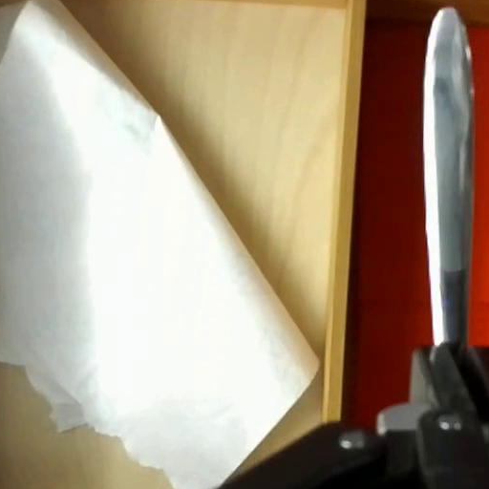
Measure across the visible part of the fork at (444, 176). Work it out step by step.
Physical span ≈ 1.2 cm
Edges: (424, 176), (473, 176)
Span in the image = 473 − 424 = 49 px
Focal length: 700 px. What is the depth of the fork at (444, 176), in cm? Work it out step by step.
Distance from the camera = focal length × physical span / span in the image = 700 × 1.2 / 49 = 17.1 cm
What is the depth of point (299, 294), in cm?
33.9
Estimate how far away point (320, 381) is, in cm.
33.9
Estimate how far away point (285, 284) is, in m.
0.338
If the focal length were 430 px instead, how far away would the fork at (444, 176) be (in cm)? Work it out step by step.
Distance from the camera = focal length × physical span / span in the image = 430 × 1.2 / 49 = 10.5 cm
